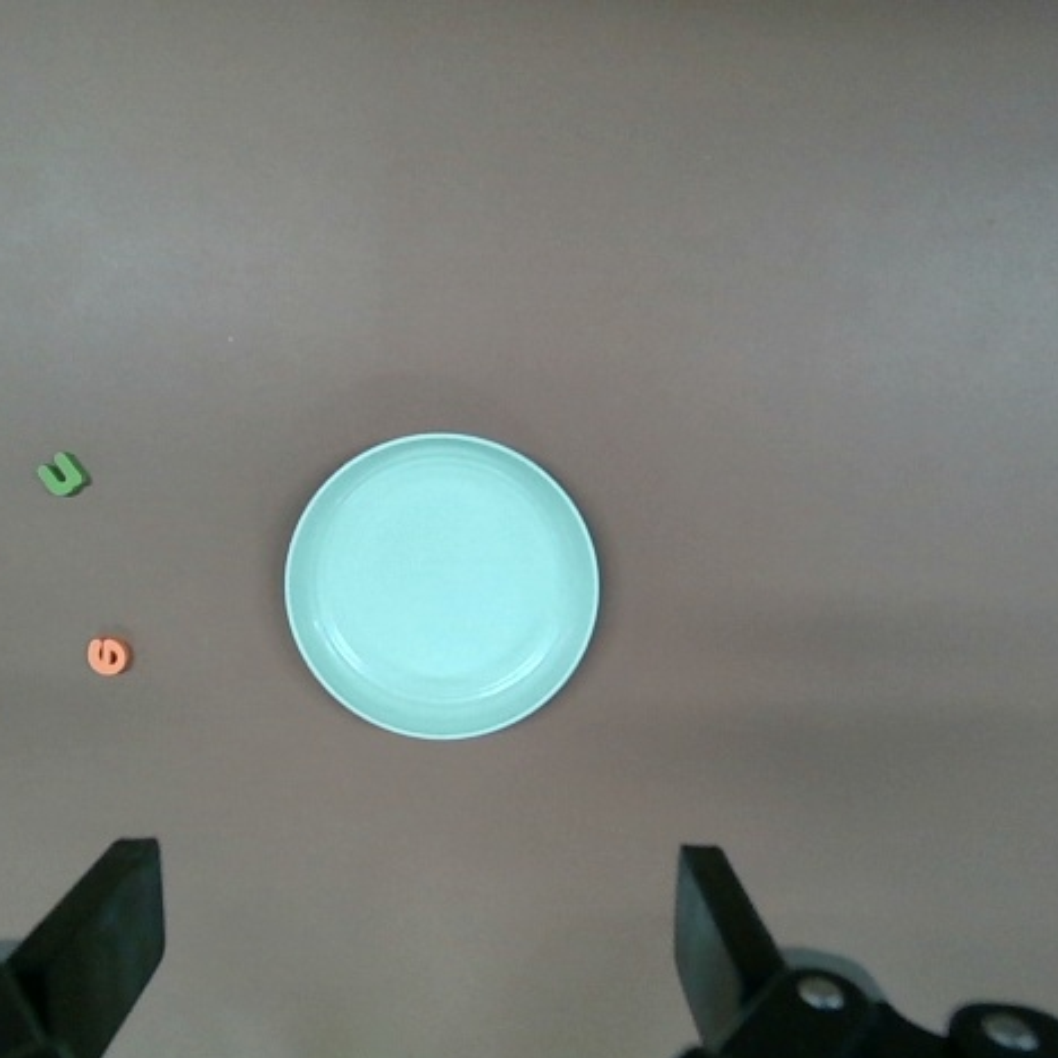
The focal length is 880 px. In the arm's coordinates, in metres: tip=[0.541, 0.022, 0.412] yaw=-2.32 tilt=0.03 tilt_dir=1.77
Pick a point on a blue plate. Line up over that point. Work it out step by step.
Blue plate: at (441, 582)
Spot straight below the gripper: (474, 547)
Error right in the picture ≈ -0.021 m
Error up in the picture ≈ -0.023 m
Picture right, in the arm's axes = (cos(yaw), sin(yaw)) = (cos(-2.32), sin(-2.32)) = (-0.681, -0.732)
Picture up, in the arm's axes = (-sin(yaw), cos(yaw)) = (0.732, -0.681)
Move = error right × picture right + error up × picture up = -0.021 × (-0.681, -0.732) + (-0.023) × (0.732, -0.681) = (-0.003, 0.031) m
Target = tip + move = (0.541, 0.022) + (-0.003, 0.031) = (0.538, 0.053) m
Distance to move = √((-0.003)² + 0.031²) = 0.031 m
Lined up before moving (within 0.02 m)? 0.031 ≥ 0.02, so no
